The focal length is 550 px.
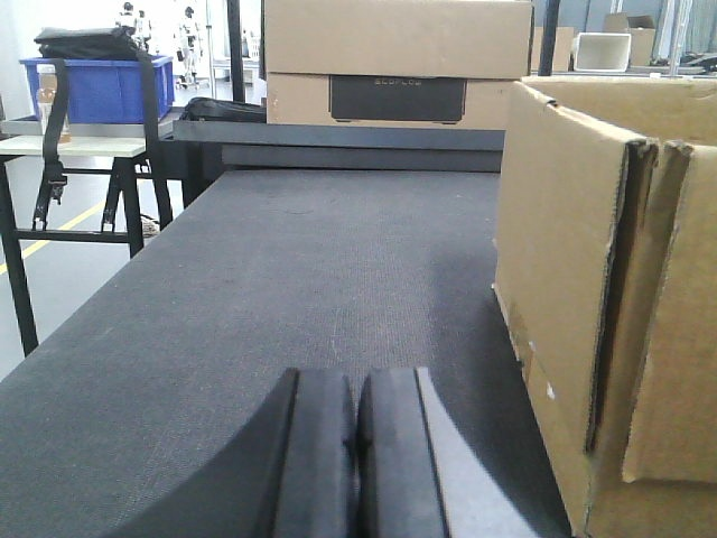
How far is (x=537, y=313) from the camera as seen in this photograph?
14.22 inches

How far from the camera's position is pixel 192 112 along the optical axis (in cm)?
127.2

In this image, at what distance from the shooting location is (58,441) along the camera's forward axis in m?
0.340

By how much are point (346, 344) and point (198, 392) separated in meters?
0.122

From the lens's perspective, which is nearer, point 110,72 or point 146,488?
point 146,488

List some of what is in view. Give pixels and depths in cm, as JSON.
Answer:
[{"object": "conveyor", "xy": [291, 290], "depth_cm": 53.6}, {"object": "carton", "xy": [595, 290], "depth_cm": 24.5}]

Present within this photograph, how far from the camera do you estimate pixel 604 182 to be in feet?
0.758

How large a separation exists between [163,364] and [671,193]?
13.70 inches

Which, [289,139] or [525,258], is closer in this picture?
[525,258]

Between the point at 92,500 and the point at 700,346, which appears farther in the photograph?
the point at 92,500

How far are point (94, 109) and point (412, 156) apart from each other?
77.8cm

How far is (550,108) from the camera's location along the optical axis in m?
0.324

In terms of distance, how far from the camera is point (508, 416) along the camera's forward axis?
1.217 ft

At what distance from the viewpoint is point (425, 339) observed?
45.8 cm

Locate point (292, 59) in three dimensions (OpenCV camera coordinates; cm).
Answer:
(-8.4, -30.2, 91.0)

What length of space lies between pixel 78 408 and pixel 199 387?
0.077 m

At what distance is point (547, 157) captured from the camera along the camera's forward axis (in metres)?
0.329

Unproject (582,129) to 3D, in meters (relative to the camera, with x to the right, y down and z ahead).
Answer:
(0.111, -0.054, 0.261)
